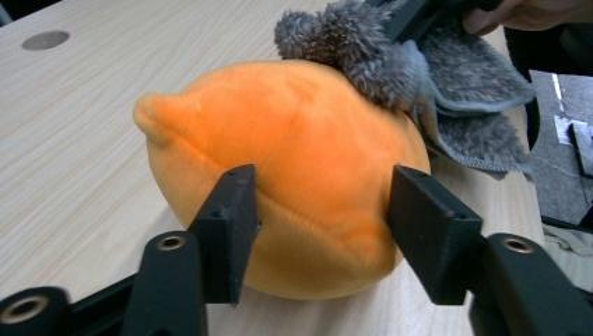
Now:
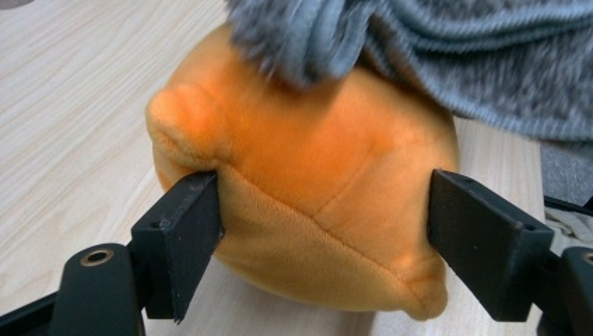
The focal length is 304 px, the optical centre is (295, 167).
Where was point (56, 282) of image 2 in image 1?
hidden
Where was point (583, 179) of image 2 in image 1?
[574, 201]
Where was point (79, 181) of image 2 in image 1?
[119, 203]
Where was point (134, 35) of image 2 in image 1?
[160, 71]
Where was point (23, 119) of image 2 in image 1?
[62, 148]
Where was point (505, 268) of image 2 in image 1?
on the gripper
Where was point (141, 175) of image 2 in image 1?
hidden
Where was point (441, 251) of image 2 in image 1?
on the gripper
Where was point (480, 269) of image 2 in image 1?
on the gripper
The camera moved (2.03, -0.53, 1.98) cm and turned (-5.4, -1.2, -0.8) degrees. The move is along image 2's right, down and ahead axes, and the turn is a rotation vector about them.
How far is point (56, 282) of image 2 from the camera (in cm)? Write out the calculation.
Match in image 1: hidden, so can't triangulate
Estimated depth ≈ 15.3 cm
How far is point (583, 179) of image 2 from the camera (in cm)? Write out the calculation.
Match in image 1: (574, 201)
Lens distortion: small
Corrected for the turn = (574, 201) rotated by (5.4, 1.2, 0.8) degrees = (584, 177)
Disparity in y = 177 − 179 = -2 px, too small to triangulate
Estimated depth ≈ 92.6 cm
